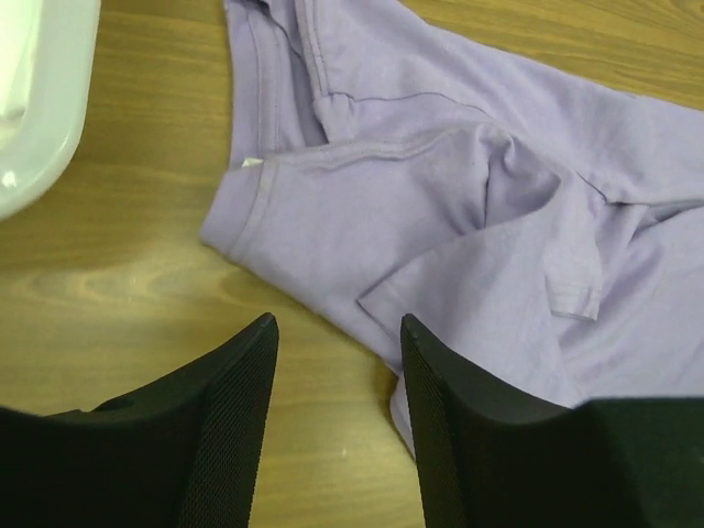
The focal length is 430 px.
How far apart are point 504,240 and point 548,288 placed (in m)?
0.089

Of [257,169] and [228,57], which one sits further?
[228,57]

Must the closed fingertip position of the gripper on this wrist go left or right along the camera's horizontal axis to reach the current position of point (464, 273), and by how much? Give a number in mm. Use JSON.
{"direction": "right", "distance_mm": 60}

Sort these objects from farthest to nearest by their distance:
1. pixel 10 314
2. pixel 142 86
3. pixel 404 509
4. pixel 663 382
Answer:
pixel 663 382
pixel 404 509
pixel 142 86
pixel 10 314

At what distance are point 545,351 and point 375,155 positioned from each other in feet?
0.506

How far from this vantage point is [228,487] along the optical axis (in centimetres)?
8.9

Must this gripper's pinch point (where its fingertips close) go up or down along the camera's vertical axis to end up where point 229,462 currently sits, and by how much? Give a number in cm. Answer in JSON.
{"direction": "down", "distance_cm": 2.2}

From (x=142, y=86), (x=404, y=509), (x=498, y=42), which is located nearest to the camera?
(x=142, y=86)

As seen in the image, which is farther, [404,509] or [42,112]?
[404,509]

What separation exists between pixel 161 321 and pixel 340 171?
122mm

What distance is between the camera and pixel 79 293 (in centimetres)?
20.6

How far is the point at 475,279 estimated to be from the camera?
0.208 meters

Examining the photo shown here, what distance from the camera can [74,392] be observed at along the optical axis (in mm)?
203

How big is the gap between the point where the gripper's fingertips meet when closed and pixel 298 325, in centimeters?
9.4

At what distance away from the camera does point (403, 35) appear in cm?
26.8

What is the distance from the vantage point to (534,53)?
30.5 cm

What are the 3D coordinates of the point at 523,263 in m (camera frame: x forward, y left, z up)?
(0.207, -0.081, 0.003)

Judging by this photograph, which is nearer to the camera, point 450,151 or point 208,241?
point 208,241

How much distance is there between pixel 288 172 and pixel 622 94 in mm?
237

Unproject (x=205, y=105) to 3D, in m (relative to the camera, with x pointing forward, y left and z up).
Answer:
(0.231, 0.081, 0.088)

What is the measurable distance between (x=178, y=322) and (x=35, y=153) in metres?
0.120

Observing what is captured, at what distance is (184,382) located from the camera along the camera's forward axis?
8.8 cm

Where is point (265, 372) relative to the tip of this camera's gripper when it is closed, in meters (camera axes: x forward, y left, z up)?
(-0.024, 0.020, -0.011)

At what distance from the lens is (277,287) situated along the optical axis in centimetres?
22.3

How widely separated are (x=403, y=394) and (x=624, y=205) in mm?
216

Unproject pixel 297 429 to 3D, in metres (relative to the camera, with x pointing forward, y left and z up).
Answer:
(0.235, 0.031, -0.088)

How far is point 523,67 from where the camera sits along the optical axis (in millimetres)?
290
